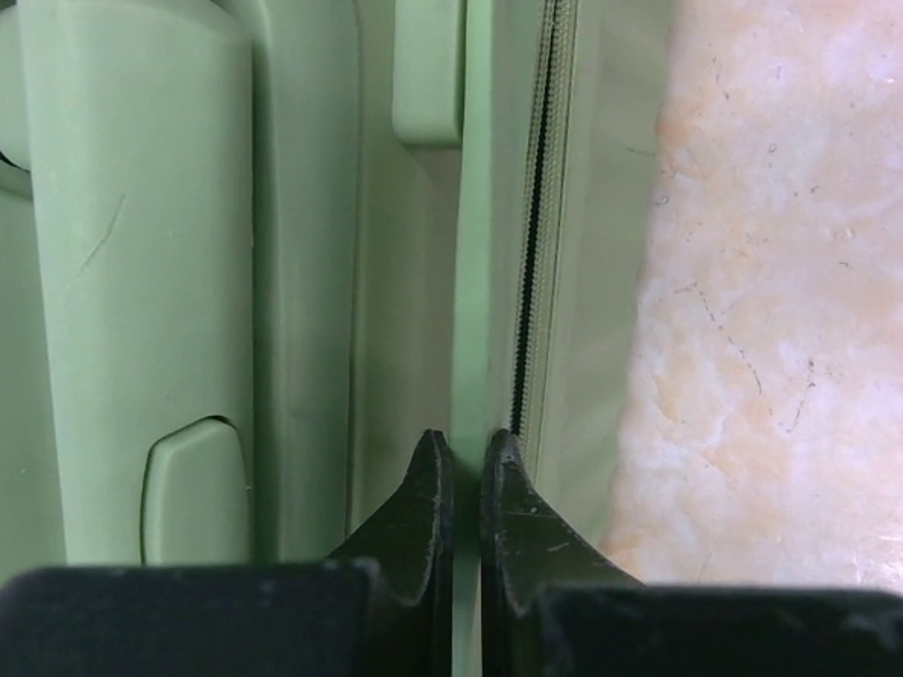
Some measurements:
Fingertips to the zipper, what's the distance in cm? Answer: 8.4
